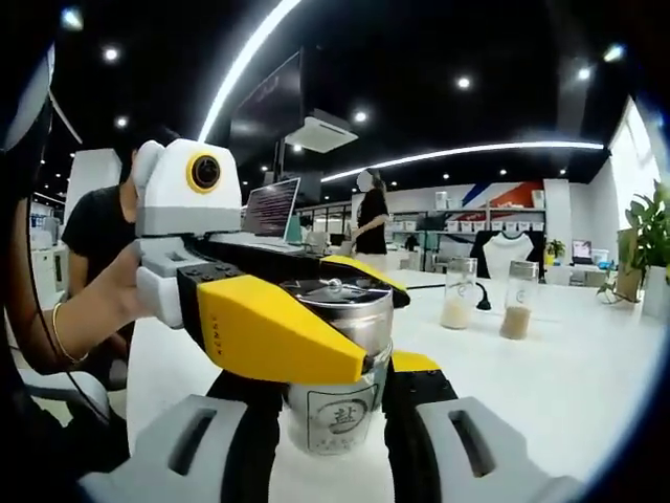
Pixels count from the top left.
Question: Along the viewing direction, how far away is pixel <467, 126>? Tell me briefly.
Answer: Around 2754 mm.

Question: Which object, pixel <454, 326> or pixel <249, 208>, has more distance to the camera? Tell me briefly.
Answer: It would be pixel <249, 208>.

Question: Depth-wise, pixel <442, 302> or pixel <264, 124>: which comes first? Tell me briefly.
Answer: Pixel <442, 302> is nearer the lens.

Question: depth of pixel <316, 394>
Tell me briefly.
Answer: That's 68 mm.

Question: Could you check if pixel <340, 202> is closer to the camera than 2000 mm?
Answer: No

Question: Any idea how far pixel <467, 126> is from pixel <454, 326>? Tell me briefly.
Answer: About 3899 mm, straight-line.

